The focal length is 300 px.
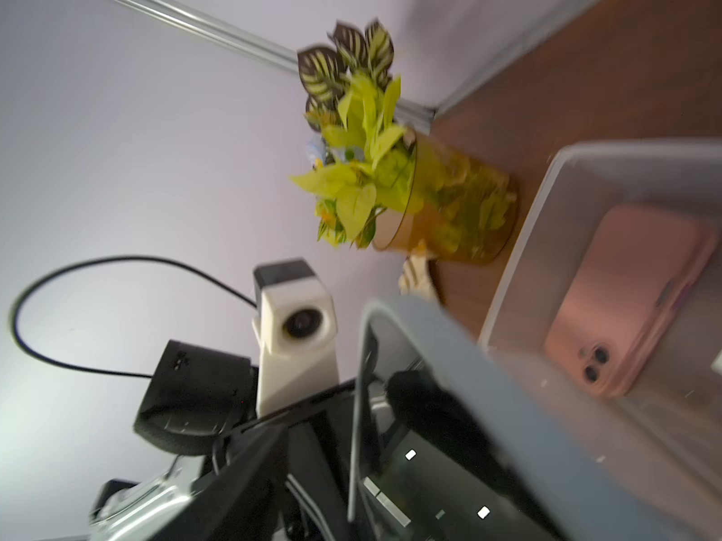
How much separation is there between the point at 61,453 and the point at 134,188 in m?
0.548

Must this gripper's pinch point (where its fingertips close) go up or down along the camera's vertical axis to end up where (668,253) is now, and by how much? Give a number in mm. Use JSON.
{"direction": "up", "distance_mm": 64}

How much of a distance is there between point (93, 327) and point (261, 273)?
0.718m

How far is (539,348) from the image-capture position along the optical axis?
331 mm

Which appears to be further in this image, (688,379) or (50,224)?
(50,224)

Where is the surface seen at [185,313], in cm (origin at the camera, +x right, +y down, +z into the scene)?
(-38.2, 8.8, 70.1)

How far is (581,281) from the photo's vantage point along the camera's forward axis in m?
0.291

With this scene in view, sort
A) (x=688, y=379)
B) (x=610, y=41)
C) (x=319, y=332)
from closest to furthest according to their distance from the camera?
(x=319, y=332)
(x=688, y=379)
(x=610, y=41)

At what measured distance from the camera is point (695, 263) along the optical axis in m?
0.205

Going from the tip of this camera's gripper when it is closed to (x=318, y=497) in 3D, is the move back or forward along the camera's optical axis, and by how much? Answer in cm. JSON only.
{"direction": "forward", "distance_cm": 3.3}

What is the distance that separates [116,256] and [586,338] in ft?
2.650

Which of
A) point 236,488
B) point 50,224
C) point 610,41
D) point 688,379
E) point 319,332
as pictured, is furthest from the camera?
point 50,224

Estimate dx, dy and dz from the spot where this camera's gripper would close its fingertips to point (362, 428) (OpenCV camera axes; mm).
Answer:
(-7, 14, 39)

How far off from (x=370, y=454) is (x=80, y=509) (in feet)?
3.190

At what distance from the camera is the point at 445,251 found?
1.357 feet

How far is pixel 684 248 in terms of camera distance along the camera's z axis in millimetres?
212

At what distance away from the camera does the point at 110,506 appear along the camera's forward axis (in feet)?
1.051

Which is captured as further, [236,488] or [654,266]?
[654,266]

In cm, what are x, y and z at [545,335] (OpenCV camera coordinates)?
(21.0, 6.8, 32.8)

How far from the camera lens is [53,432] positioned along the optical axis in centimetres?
68.2

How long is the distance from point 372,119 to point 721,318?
1.062 feet

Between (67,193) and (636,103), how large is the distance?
88.5 centimetres

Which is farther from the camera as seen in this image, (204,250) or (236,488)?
(204,250)

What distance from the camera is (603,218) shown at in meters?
0.280

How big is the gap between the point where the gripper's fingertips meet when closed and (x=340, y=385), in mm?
87

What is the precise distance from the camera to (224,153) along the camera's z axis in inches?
26.45

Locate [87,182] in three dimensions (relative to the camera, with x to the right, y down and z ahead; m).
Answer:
(-0.522, -0.158, 0.626)
